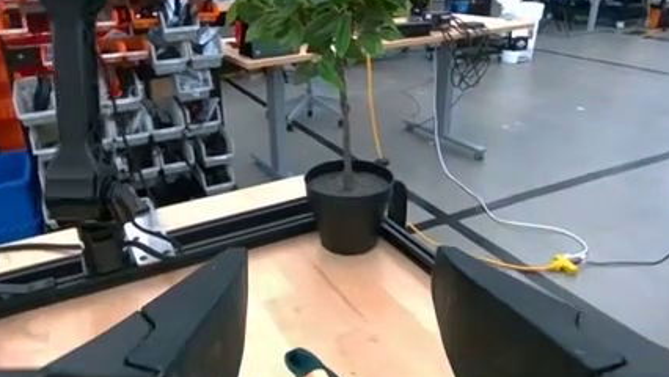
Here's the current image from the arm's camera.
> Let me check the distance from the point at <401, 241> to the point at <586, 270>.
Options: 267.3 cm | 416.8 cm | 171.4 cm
171.4 cm
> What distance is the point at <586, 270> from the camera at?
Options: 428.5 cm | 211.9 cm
211.9 cm
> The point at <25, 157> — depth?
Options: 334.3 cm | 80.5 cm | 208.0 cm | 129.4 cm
208.0 cm
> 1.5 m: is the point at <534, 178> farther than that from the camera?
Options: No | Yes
Yes
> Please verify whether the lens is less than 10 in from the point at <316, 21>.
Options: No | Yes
No
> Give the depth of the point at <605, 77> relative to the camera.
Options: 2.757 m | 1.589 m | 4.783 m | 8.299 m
4.783 m
